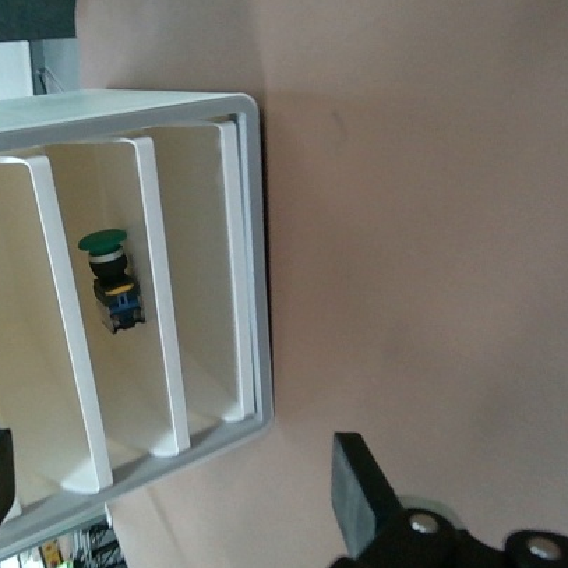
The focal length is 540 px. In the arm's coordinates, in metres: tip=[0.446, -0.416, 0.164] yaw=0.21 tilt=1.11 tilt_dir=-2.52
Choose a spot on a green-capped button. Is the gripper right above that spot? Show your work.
Green-capped button: pixel (108, 279)
Spot straight below the gripper: (521, 310)
Offset right in the image ≈ -0.253 m
Offset up in the image ≈ -0.073 m (measured parallel to the ground, though from here the point appears above the landing spot)
Image right, in the arm's axes = (cos(yaw), sin(yaw)) = (cos(0.21), sin(0.21)) = (0.978, 0.208)
Image up, in the arm's axes = (-sin(yaw), cos(yaw)) = (-0.208, 0.978)
Move = offset right × image right + offset up × image up = -0.253 × (0.978, 0.208) + (-0.073) × (-0.208, 0.978) = (-0.232, -0.124) m
Target = tip + move = (0.446, -0.416) + (-0.232, -0.124) = (0.214, -0.540) m
Length of the move = √((-0.232)² + (-0.124)²) = 0.263 m
Lined up (within 0.02 m)? 0.263 ≥ 0.02, so no
